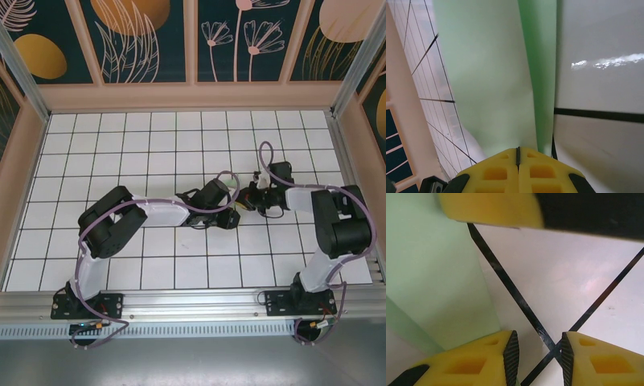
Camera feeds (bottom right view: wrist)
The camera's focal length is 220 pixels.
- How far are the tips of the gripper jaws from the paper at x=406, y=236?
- 6.5 centimeters
